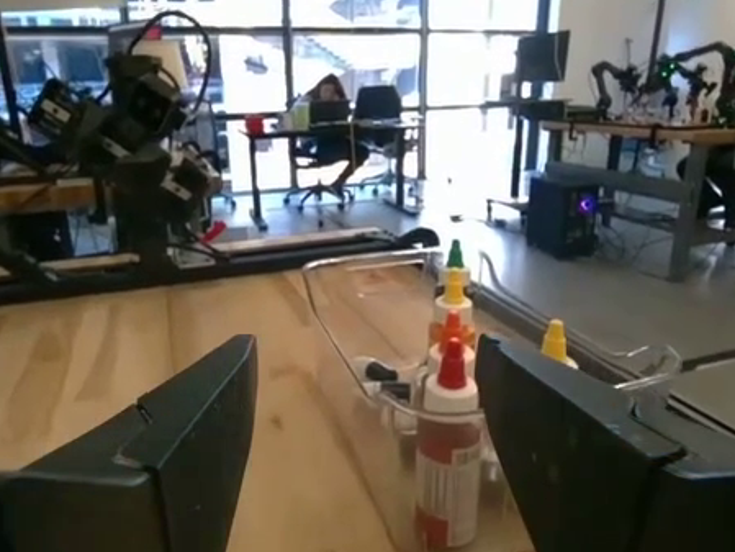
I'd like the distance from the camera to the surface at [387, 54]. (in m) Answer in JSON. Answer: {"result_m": 4.33}
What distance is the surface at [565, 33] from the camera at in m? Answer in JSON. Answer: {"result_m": 3.61}
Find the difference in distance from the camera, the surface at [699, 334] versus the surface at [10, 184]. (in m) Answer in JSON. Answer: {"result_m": 1.05}
